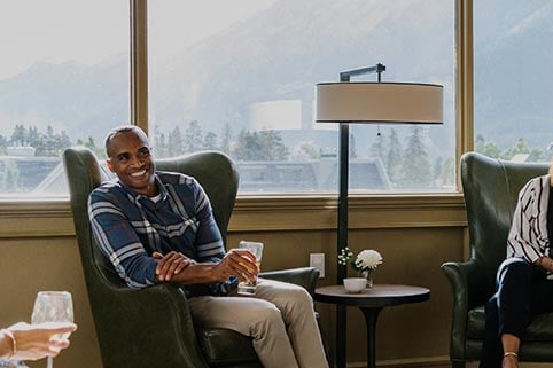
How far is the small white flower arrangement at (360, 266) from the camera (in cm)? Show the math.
Edges: (337, 261), (383, 261)
Real size ~ 18.5 cm
Apparent size = 383 - 337 = 46 px
Focal length ~ 1050 px
Depth = focal length * real size / apparent size = 1050 * 18.5 / 46 = 422.3 cm
